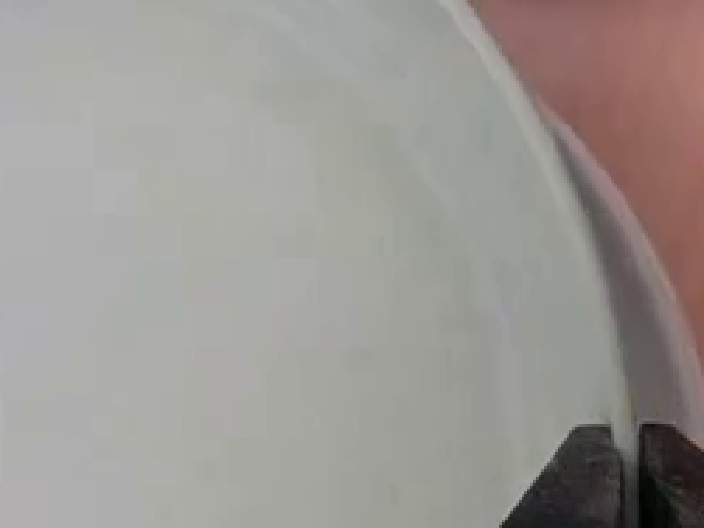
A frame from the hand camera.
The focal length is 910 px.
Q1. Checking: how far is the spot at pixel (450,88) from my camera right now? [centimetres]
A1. 12.8 centimetres

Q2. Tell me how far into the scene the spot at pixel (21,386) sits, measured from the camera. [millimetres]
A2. 177 millimetres

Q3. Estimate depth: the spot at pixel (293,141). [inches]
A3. 5.9 inches

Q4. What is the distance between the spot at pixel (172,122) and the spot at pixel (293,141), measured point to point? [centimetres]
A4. 2.3 centimetres

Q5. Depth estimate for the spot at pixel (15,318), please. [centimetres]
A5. 17.7 centimetres

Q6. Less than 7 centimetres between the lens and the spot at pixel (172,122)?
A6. no

